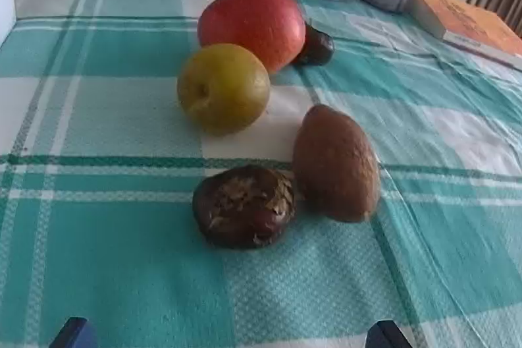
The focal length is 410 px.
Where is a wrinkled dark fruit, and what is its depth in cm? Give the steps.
Location: (242, 208)
Endpoints: (194, 216), (293, 199)
Size in the image = √((293 − 194)² + (216 − 199)²) = 100 px
Real size ≈ 4.0 cm
Distance = focal length × real size ÷ size in the image = 410 × 4.0 ÷ 100 = 16.4 cm
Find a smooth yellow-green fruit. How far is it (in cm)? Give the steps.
Location: (224, 86)
Endpoints: (188, 116), (259, 59)
Size in the image = √((259 − 188)² + (116 − 59)²) = 91 px
Real size ≈ 4.7 cm
Distance = focal length × real size ÷ size in the image = 410 × 4.7 ÷ 91 = 21.2 cm
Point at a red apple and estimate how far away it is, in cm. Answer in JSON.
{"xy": [257, 18], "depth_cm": 21.7}
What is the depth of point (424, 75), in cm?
33.0
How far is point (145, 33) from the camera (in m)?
0.28
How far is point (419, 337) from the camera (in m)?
0.16
